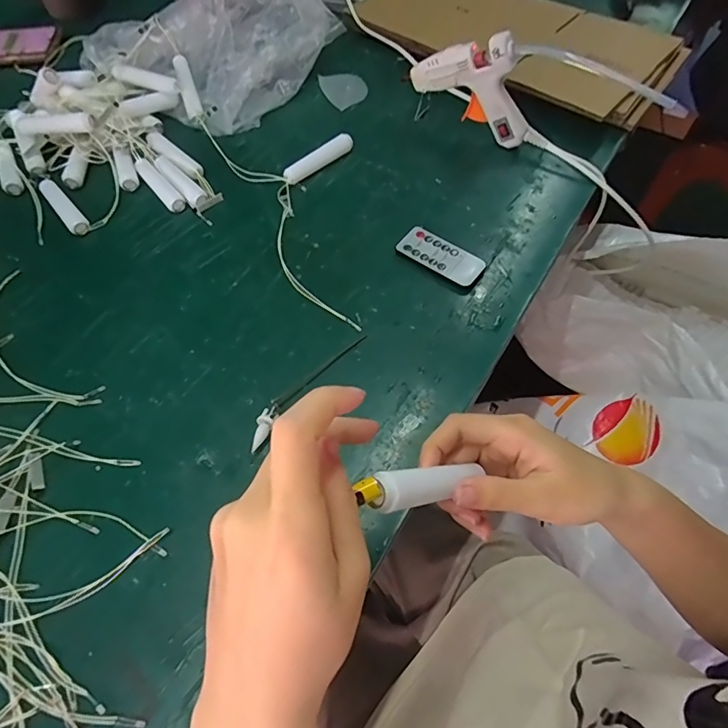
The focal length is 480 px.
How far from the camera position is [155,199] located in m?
0.517

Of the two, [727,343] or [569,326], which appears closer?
[569,326]

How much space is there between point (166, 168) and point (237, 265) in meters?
0.162

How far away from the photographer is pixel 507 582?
0.517m

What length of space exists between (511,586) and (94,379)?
461 mm

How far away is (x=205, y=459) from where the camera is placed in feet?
1.220

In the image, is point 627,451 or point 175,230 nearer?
point 175,230

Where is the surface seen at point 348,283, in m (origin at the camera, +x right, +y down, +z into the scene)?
(-0.015, -0.077, 0.457)

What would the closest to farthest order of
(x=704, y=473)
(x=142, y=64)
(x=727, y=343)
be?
(x=704, y=473) < (x=142, y=64) < (x=727, y=343)

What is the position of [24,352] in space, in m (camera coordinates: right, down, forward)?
(-0.304, -0.010, 0.426)

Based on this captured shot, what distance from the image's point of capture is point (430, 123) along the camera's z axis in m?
0.591

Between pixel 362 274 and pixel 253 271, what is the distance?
0.106 metres

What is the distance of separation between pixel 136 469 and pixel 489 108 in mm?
508

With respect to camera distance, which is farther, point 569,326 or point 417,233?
point 569,326

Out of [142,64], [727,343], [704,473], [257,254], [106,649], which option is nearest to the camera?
[106,649]

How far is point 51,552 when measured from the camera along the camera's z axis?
1.117 ft

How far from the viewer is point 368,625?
0.594m

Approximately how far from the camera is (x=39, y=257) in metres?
0.486

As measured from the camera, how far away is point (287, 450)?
6.81 inches

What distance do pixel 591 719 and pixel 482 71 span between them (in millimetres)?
588

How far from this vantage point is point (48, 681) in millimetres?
301

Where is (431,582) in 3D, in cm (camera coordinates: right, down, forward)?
(8.2, 26.6, 58.1)

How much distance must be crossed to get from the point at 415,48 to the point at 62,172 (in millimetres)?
467
